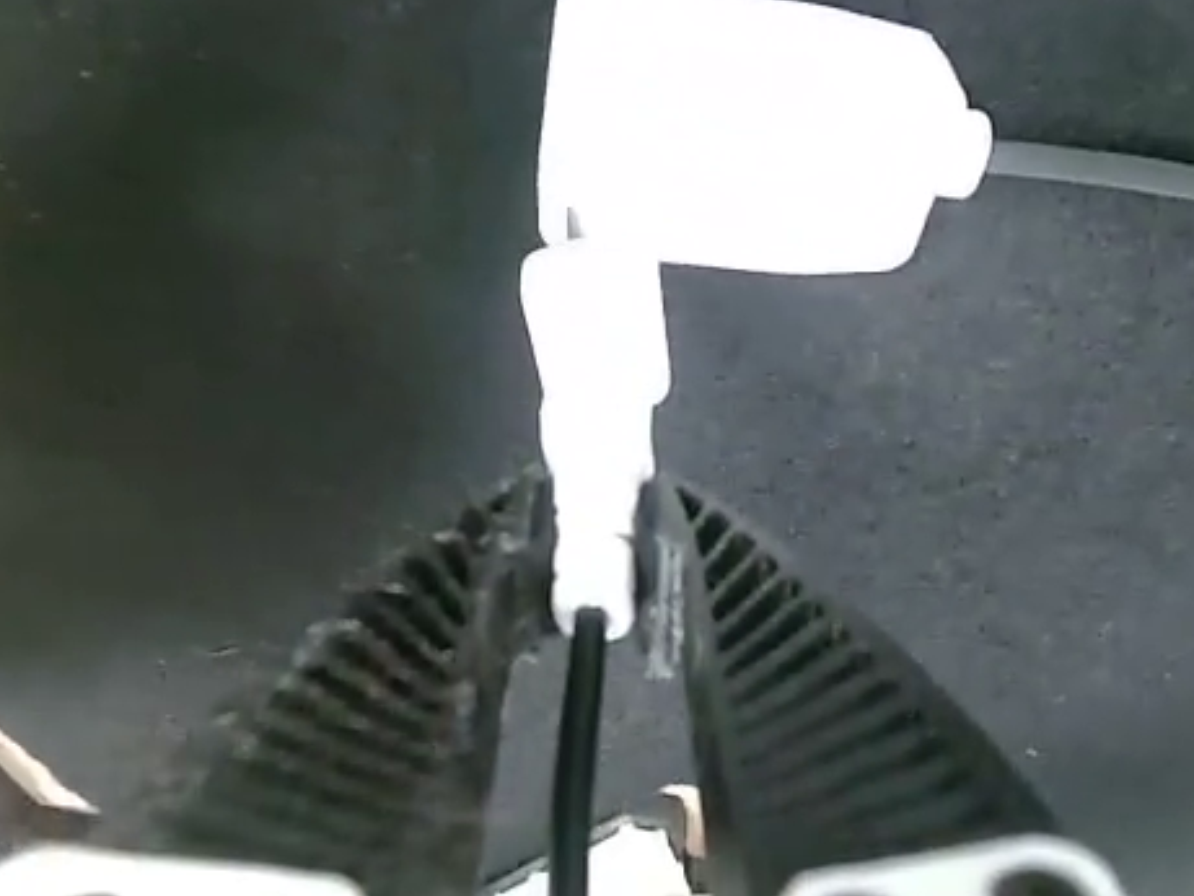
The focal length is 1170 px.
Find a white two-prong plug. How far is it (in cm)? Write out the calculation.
Location: (594, 387)
Edge pixels: (585, 241), (627, 632)
Size in pixels = sqrt((627 - 585)^2 + (632 - 241)^2) = 393 px
Real size: about 4.4 cm
Distance = focal length * real size / size in pixels = 1170 * 4.4 / 393 = 13.1 cm
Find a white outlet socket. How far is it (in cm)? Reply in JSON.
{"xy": [749, 128], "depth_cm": 13.8}
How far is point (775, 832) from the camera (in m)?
0.08
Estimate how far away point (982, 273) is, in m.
0.17
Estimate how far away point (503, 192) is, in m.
0.17
